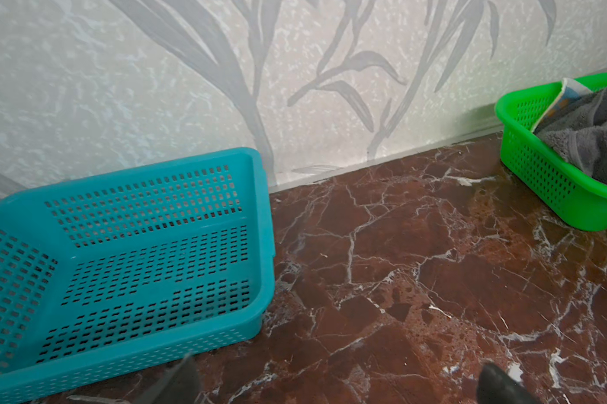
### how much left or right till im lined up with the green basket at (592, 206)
342 mm to the right.

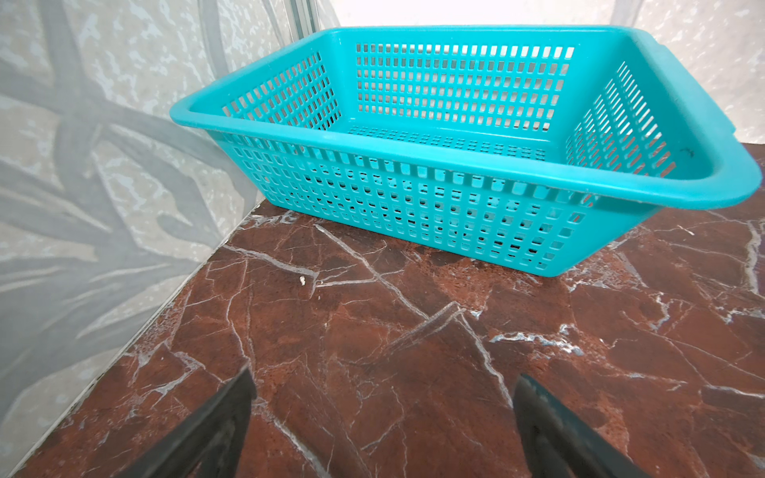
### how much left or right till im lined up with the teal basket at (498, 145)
147 mm to the right.

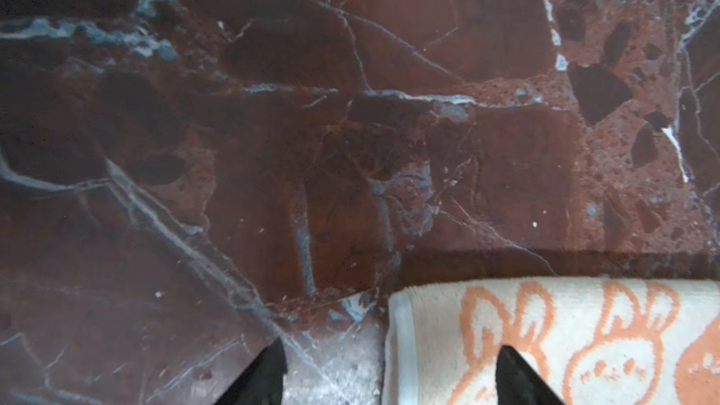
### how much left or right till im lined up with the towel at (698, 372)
140 mm to the right.

